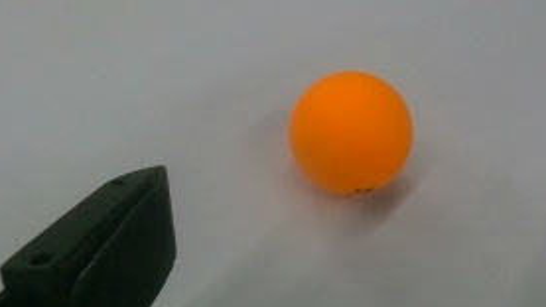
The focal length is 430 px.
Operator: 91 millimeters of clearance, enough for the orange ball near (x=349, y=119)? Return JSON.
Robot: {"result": true}
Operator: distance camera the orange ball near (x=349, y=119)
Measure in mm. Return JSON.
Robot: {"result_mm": 126}
